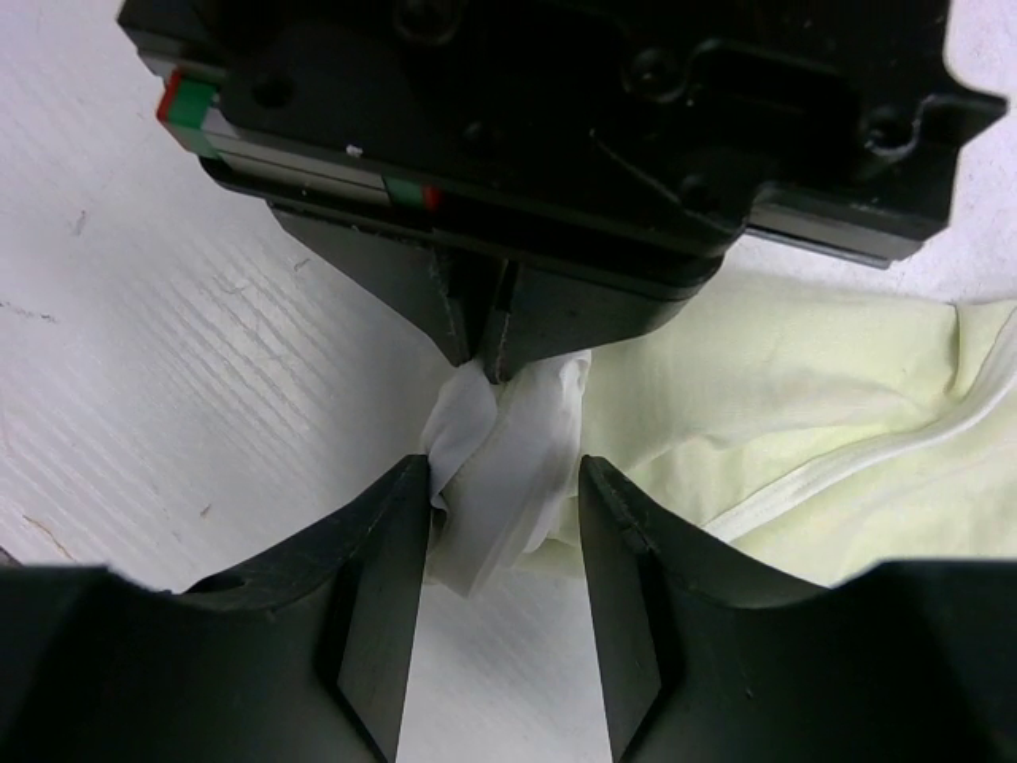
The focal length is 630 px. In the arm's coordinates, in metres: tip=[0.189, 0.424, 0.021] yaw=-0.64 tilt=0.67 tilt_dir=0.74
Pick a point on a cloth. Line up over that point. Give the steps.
Cloth: pixel (828, 414)
Where the gripper would land: (493, 458)
Offset right in the image: about 0.100 m
Offset up in the image: about 0.003 m
Image right, in the arm's axes = (cos(yaw), sin(yaw)) = (cos(-0.64), sin(-0.64)) = (0.802, -0.597)
Image up, in the arm's axes = (-sin(yaw), cos(yaw)) = (0.597, 0.802)
Move = offset right * image right + offset up * image up = 0.100 * (0.802, -0.597) + 0.003 * (0.597, 0.802) = (0.082, -0.057) m
New position = tip + move = (0.189, 0.424) + (0.082, -0.057) = (0.271, 0.367) m
Distance to move = sqrt(0.082^2 + (-0.057)^2) = 0.100 m
Lined up before moving (within 0.02 m)? 0.100 >= 0.02, so no
